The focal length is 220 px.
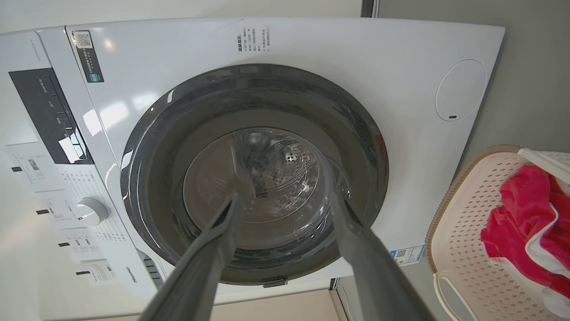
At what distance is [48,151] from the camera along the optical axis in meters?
0.340

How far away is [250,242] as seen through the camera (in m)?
0.505

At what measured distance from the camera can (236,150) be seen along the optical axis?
1.403ft

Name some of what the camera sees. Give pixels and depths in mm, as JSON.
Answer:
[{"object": "basket", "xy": [463, 249], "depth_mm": 411}]

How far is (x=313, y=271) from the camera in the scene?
51.5 cm

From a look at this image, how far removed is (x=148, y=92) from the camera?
0.305 meters

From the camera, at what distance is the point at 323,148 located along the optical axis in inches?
14.09

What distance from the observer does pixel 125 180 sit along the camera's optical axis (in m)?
0.341

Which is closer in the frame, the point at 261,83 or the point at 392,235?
the point at 261,83

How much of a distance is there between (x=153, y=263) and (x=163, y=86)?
1.285 ft

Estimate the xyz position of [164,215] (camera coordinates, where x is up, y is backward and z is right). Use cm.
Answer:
(-10.0, -39.8, -22.1)

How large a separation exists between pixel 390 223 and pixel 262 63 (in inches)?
17.57

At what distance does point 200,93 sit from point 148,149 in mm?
121

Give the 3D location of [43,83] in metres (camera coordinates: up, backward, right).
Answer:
(0.111, -0.288, -0.344)

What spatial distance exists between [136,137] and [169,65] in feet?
0.384

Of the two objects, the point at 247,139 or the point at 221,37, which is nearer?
the point at 221,37

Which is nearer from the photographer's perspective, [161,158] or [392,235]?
[161,158]

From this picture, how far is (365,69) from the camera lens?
0.323 m
